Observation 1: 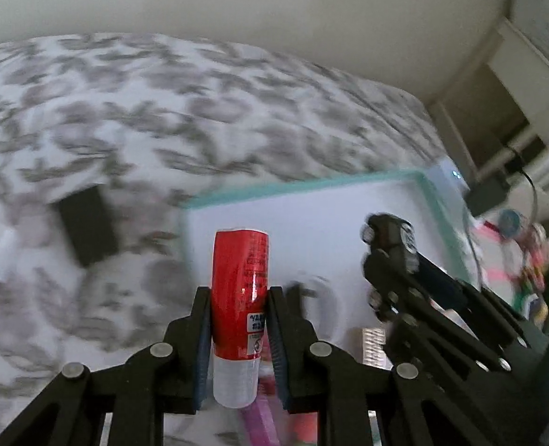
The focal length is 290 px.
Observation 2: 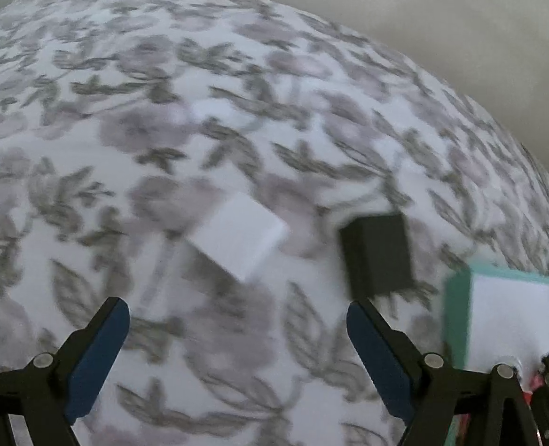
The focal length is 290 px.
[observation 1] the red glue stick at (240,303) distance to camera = 4 in
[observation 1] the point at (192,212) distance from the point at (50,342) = 6 in
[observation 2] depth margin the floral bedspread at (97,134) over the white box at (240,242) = 1 in
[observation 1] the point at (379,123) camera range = 15 in
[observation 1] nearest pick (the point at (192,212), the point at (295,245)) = the point at (192,212)
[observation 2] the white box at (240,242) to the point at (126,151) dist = 4 in
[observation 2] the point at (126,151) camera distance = 7 in
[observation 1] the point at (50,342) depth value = 6 in
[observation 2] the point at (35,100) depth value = 7 in
